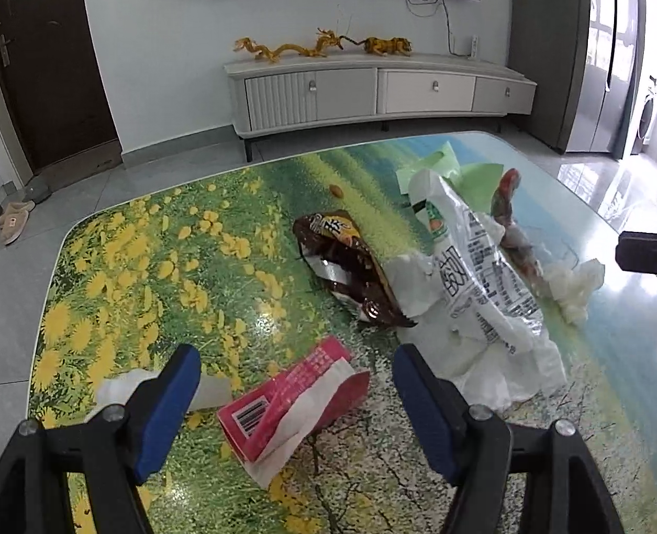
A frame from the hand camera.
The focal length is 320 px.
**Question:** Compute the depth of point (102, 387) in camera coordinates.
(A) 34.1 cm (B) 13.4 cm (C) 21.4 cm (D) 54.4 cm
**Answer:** (B)

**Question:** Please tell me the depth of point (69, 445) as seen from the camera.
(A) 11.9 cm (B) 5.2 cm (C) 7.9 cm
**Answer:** (B)

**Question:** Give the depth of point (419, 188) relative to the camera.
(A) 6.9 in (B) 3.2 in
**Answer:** (A)

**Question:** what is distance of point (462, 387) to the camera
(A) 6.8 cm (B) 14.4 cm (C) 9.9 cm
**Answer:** (B)

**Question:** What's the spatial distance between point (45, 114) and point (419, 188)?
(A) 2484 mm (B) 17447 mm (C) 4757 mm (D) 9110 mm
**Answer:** (A)

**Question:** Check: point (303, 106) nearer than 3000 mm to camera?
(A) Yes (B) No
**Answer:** (A)

